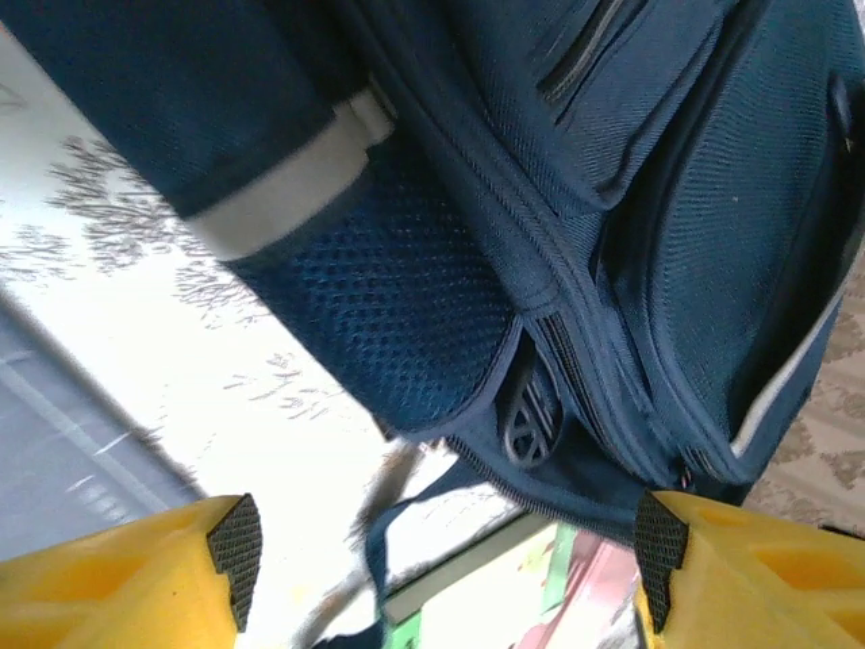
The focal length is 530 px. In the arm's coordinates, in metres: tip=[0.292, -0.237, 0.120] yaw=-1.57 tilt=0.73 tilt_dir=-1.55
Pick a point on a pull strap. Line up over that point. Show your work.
Pull strap: pixel (452, 483)
Where the gripper would land: (222, 332)
Offset right in the image ≈ 0.096 m
Offset up in the image ≈ -0.117 m
Image right, in the arm's axes = (cos(yaw), sin(yaw)) = (cos(-1.57), sin(-1.57)) = (0.001, -1.000)
Image up, in the arm's axes = (-sin(yaw), cos(yaw)) = (1.000, 0.001)
Move = offset right × image right + offset up × image up = 0.096 × (0.001, -1.000) + (-0.117) × (1.000, 0.001) = (-0.117, -0.096) m
Goal = tip + move = (0.292, -0.237) + (-0.117, -0.096) = (0.175, -0.333) m
Length of the move = √((-0.117)² + (-0.096)²) = 0.151 m
Lined up before moving (within 0.02 m)? 0.151 ≥ 0.02, so no
